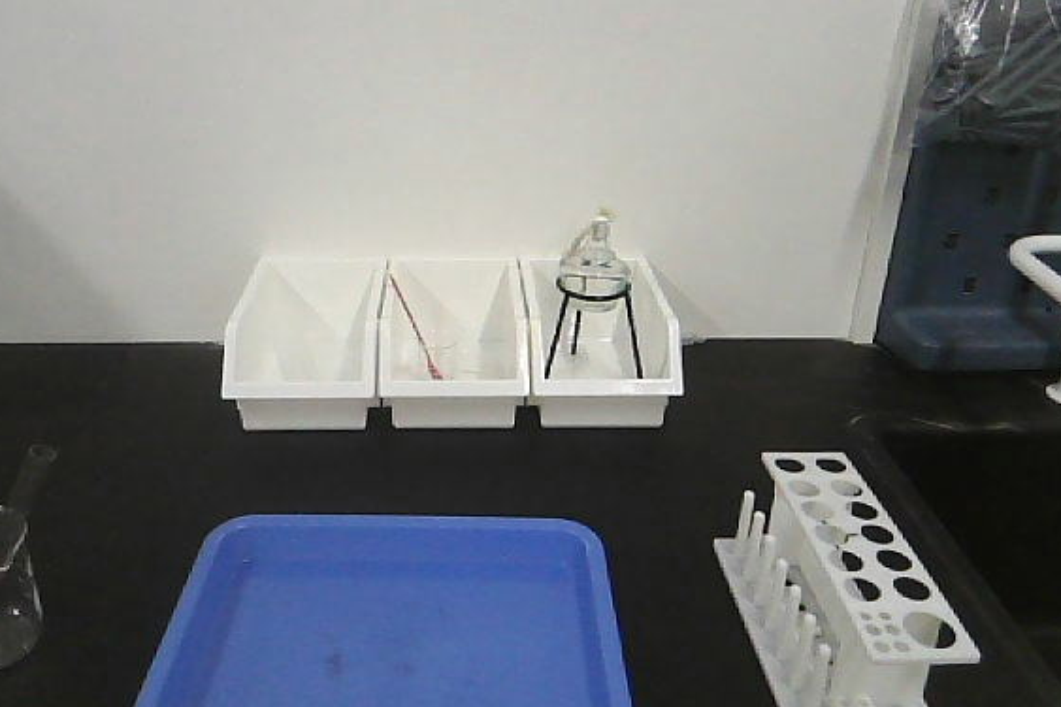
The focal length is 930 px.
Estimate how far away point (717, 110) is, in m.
1.057
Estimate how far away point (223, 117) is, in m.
1.053
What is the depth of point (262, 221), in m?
1.097
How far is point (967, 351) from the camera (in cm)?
106.3
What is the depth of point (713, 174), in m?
1.081
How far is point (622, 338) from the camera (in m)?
1.145
